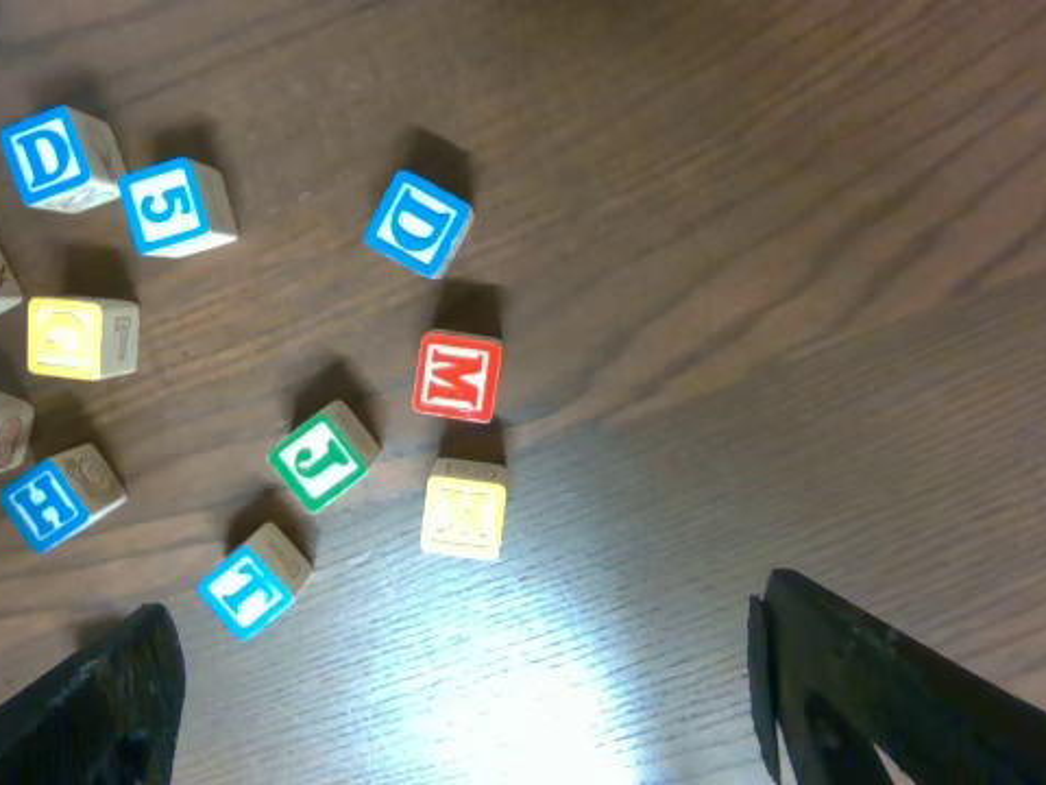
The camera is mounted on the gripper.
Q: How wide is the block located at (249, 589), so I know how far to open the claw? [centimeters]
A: roughly 4.1 cm
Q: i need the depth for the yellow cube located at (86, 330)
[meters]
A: Roughly 0.275 m from the viewpoint.
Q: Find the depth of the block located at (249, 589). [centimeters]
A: Maybe 28.3 cm.
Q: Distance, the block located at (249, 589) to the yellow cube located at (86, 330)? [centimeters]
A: Straight line: 12.1 cm.
